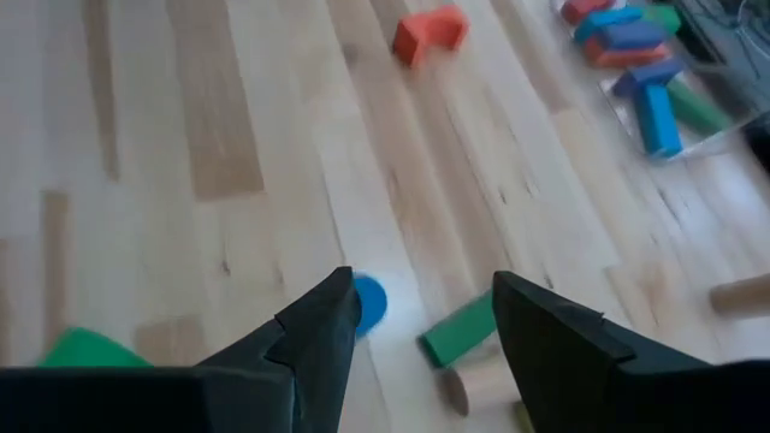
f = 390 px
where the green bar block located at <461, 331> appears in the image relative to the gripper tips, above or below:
below
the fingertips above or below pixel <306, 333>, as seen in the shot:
above
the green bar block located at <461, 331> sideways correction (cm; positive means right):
3.3
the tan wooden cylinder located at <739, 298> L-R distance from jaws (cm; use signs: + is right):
26.0
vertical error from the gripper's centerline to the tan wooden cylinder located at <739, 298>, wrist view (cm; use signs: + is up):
-11.1
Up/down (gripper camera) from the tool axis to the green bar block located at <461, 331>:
down
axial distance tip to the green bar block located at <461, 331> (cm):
11.7
